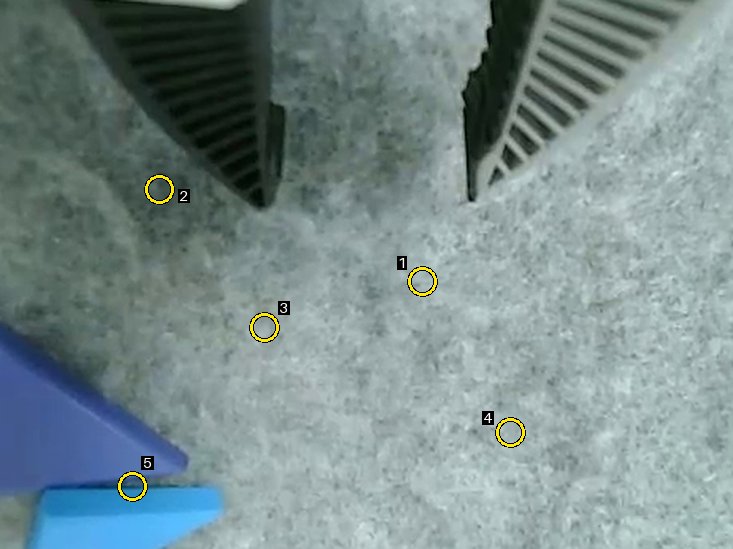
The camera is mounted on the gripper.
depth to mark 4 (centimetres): 16
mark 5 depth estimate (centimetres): 15
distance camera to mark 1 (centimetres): 16
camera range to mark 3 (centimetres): 15
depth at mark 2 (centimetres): 15
